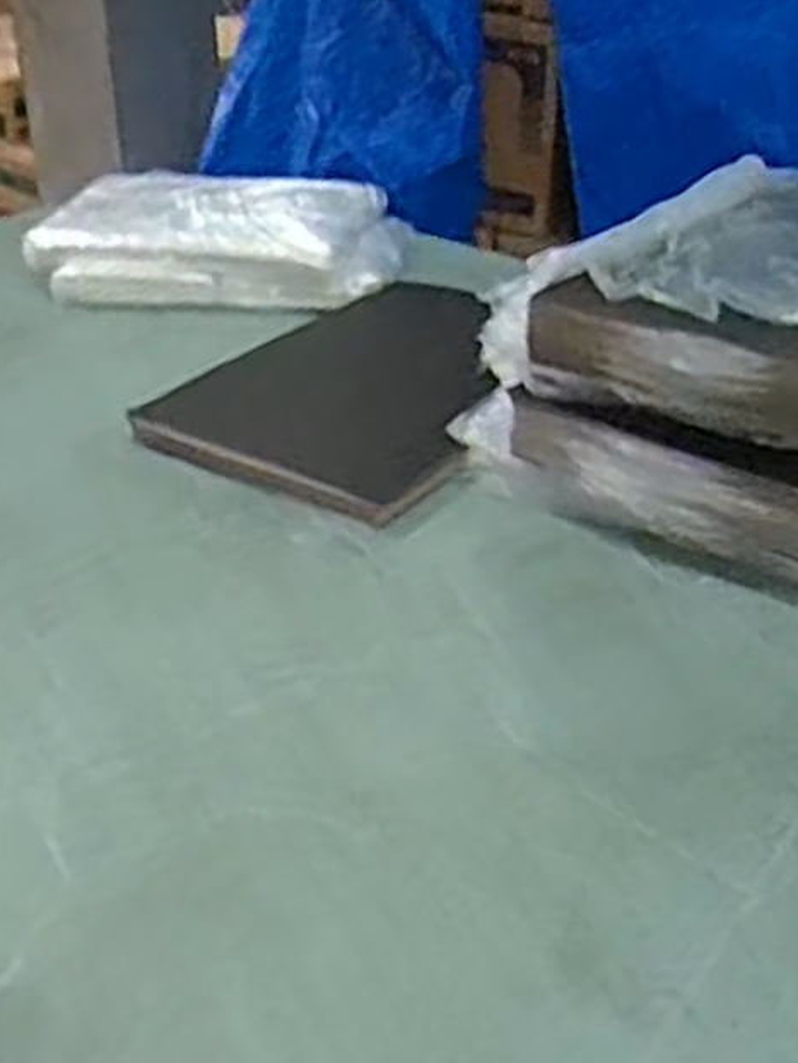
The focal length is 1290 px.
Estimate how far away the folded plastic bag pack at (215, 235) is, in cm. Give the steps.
Endpoints: (21, 237), (406, 247)
Physical span ≈ 39.1 cm
Span in the image = √((406 - 21)² + (247 - 237)²) = 385 px
Depth = focal length × physical span / span in the image = 1290 × 39.1 / 385 = 131.0 cm
